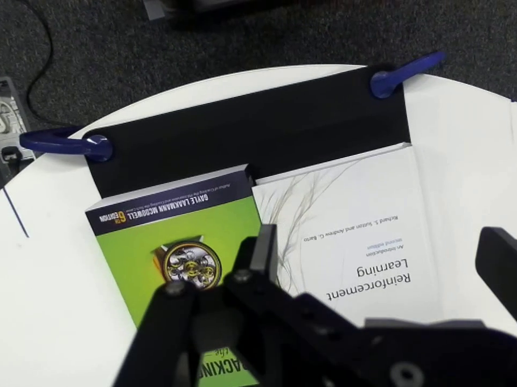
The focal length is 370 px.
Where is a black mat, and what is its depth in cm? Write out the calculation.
Pixel: (244, 134)
Edges: (91, 172), (403, 100)
Size in the image = sqrt((403 - 91)^2 + (172 - 100)^2) = 320 px
Real size ≈ 37.1 cm
Depth = focal length * real size / size in the image = 370 * 37.1 / 320 = 42.9 cm
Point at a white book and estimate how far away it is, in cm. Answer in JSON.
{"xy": [352, 226], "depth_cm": 41.6}
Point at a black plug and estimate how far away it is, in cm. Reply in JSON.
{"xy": [12, 153], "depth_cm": 118.0}
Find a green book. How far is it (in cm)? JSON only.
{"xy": [131, 252], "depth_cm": 40.4}
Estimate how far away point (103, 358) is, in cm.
49.3
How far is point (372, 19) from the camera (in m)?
1.089
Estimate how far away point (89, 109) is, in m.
1.119
